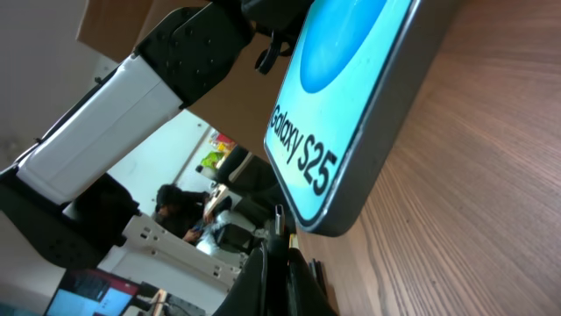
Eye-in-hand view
How far from the camera would you say the spot at pixel x=37, y=239 is? Give it in m. A rough figure will do.
0.28 m.
Not the pixel distance, the real one: how far is the spot at pixel x=37, y=239 from the spot at pixel x=42, y=180? Give it in m. A rough figure will do.
0.07 m.
how far behind the spot at pixel x=42, y=180, depth-wise, is the spot at pixel x=556, y=95? Give it in m. A rough figure will do.
0.10 m.
